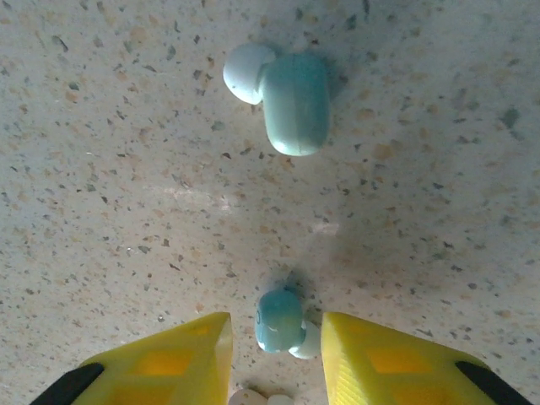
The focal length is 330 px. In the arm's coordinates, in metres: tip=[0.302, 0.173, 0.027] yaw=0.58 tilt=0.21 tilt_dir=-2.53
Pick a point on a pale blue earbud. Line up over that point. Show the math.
Pale blue earbud: pixel (277, 318)
Where the gripper would land: (281, 306)
Error right in the picture ~ -0.001 m
Error up in the picture ~ -0.003 m
Picture right, in the arm's axes = (cos(yaw), sin(yaw)) = (cos(0.58), sin(0.58)) = (0.836, 0.548)
Picture up, in the arm's axes = (-sin(yaw), cos(yaw)) = (-0.548, 0.836)
Move = error right * picture right + error up * picture up = -0.001 * (0.836, 0.548) + (-0.003) * (-0.548, 0.836) = (0.001, -0.003) m
Goal = tip + move = (0.302, 0.173) + (0.001, -0.003) = (0.303, 0.170) m
Distance to move = sqrt(0.001**2 + (-0.003)**2) = 0.003 m
Already lined up (within 0.02 m)? 0.003 < 0.02, so yes
